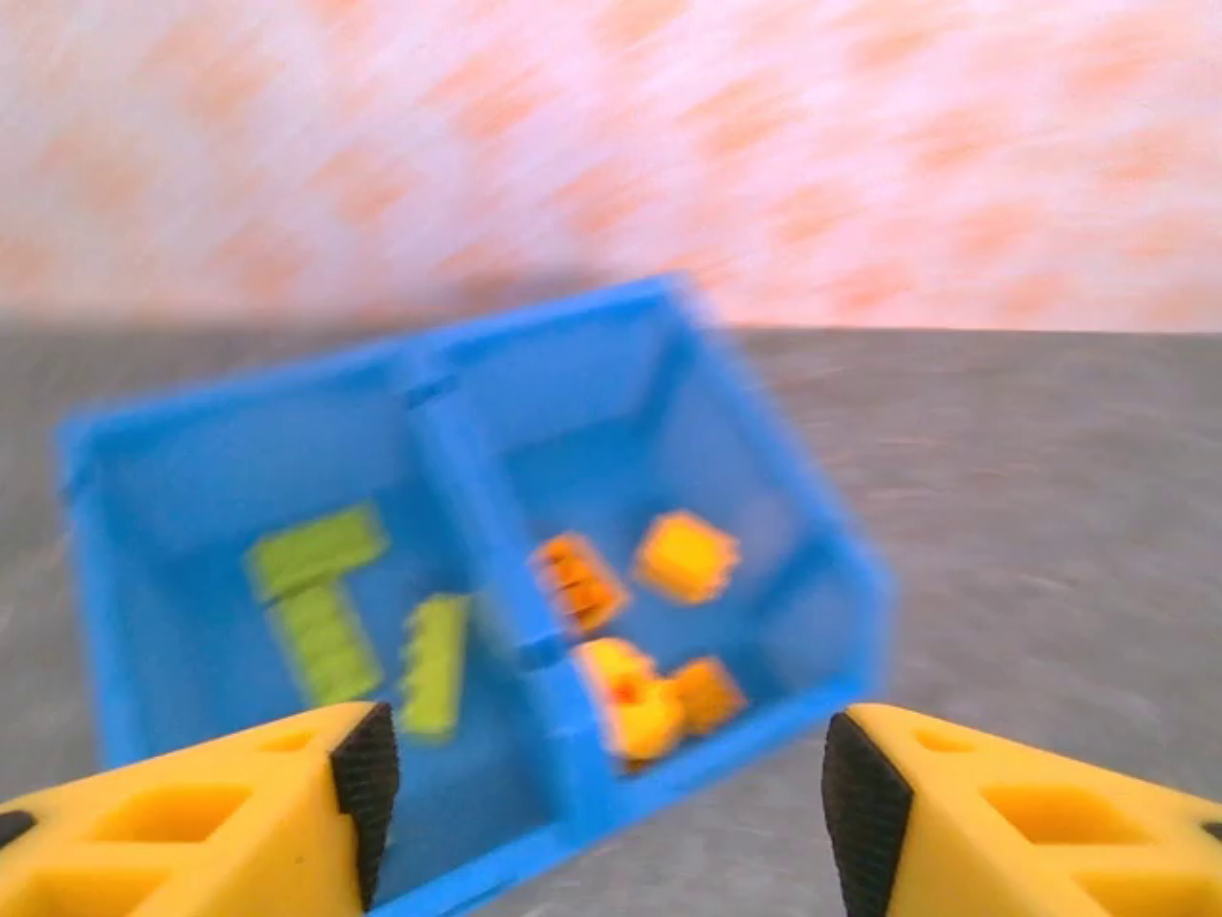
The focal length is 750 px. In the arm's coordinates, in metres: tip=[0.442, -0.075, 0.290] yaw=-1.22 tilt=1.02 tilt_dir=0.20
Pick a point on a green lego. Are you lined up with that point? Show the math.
Green lego: pixel (434, 648)
Where the gripper would land if it went straight down: (483, 861)
Error right in the image ≈ -0.029 m
Error up in the image ≈ 0.093 m
Image right, in the arm's axes = (cos(yaw), sin(yaw)) = (cos(-1.22), sin(-1.22)) = (0.344, -0.939)
Image up, in the arm's axes = (-sin(yaw), cos(yaw)) = (0.939, 0.344)
Move = error right × image right + error up × image up = -0.029 × (0.344, -0.939) + 0.093 × (0.939, 0.344) = (0.077, 0.059) m
Goal = tip + move = (0.442, -0.075) + (0.077, 0.059) = (0.519, -0.016) m
Length of the move = √(0.077² + 0.059²) = 0.097 m
Lined up (within 0.02 m)? 0.097 ≥ 0.02, so no
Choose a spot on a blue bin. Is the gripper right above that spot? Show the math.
Blue bin: pixel (592, 415)
Where the gripper would land if it went straight down: (483, 861)
Error right in the image ≈ 0.053 m
Error up in the image ≈ 0.255 m
Image right, in the arm's axes = (cos(yaw), sin(yaw)) = (cos(-1.22), sin(-1.22)) = (0.344, -0.939)
Image up, in the arm's axes = (-sin(yaw), cos(yaw)) = (0.939, 0.344)
Move = error right × image right + error up × image up = 0.053 × (0.344, -0.939) + 0.255 × (0.939, 0.344) = (0.258, 0.038) m
Goal = tip + move = (0.442, -0.075) + (0.258, 0.038) = (0.700, -0.037) m
Length of the move = √(0.258² + 0.038²) = 0.261 m
Lined up (within 0.02 m)? 0.261 ≥ 0.02, so no
